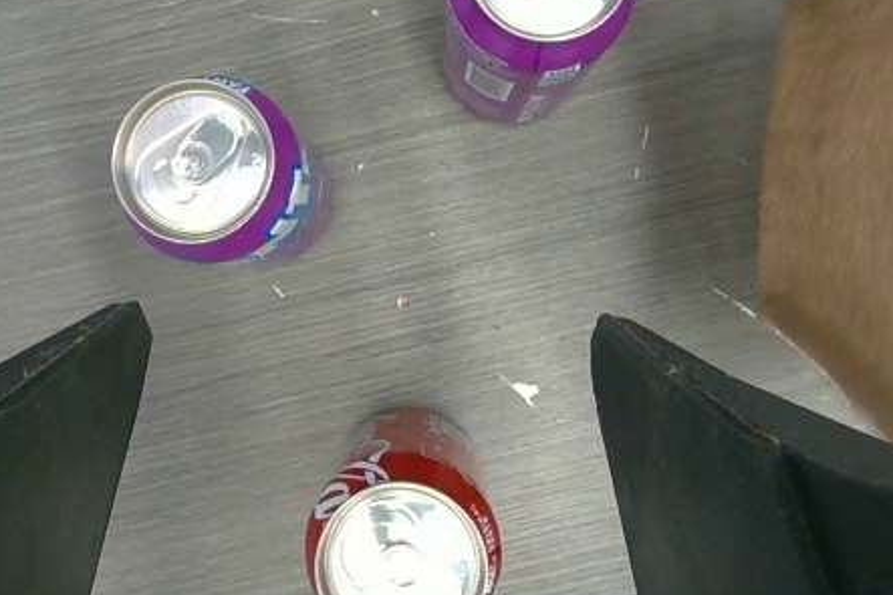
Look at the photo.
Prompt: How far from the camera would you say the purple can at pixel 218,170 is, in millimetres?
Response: Maybe 257 millimetres.

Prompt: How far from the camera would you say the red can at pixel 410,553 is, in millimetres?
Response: Maybe 245 millimetres.

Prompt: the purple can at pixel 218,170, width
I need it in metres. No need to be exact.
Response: Around 0.07 metres, I'd say.

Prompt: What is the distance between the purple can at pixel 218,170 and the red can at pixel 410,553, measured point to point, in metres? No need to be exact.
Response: Looks like 0.14 metres.

